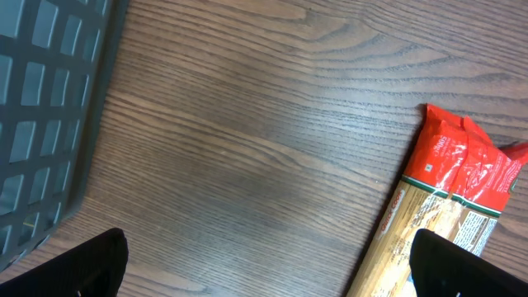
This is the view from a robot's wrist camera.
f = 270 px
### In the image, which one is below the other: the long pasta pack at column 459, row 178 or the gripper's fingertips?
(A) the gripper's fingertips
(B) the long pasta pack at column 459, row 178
(A)

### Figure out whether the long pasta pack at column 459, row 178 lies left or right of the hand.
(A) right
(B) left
(A)

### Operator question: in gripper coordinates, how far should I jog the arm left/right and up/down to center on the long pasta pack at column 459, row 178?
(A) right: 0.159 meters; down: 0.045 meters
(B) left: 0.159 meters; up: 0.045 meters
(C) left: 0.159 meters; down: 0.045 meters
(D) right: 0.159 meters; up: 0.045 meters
(A)

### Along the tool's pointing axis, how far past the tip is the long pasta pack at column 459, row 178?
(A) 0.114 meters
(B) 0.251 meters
(A)

